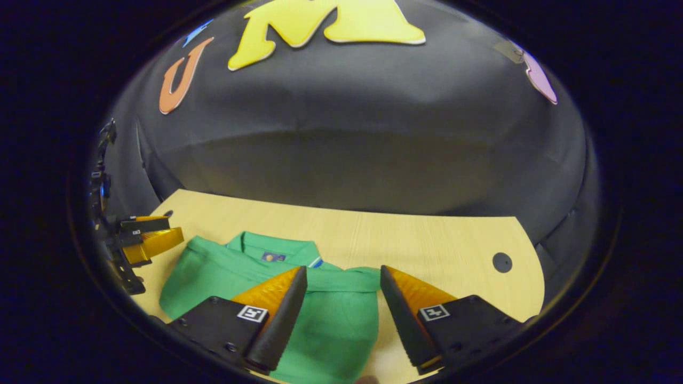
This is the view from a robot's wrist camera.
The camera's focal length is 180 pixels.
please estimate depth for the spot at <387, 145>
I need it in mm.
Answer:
about 244 millimetres
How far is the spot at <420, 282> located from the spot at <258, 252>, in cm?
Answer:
about 25.7 centimetres
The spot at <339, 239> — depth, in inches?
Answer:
about 11.1 inches
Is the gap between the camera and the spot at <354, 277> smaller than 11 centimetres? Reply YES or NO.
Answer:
NO
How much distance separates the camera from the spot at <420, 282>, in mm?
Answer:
about 102 millimetres
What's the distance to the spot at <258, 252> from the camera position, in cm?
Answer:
about 25.6 centimetres
